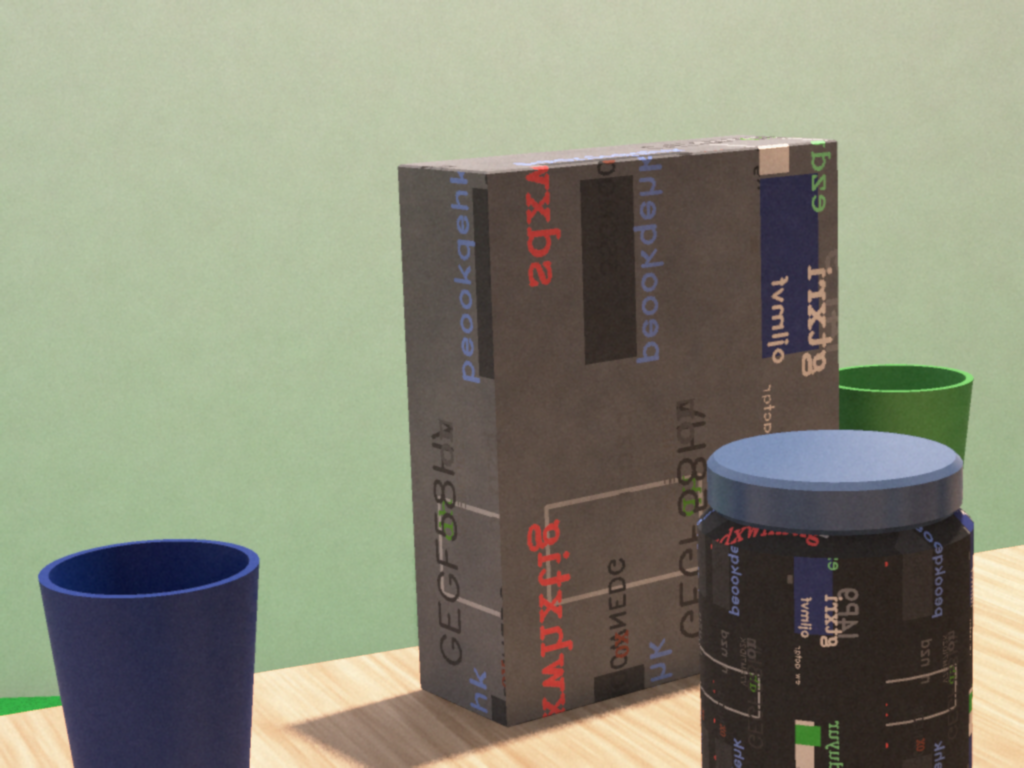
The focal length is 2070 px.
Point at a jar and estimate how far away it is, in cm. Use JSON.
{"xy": [835, 603], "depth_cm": 56.6}
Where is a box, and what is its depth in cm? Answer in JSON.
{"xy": [598, 395], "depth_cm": 76.0}
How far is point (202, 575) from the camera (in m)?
0.651
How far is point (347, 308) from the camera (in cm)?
340.1
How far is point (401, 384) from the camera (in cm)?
342.4
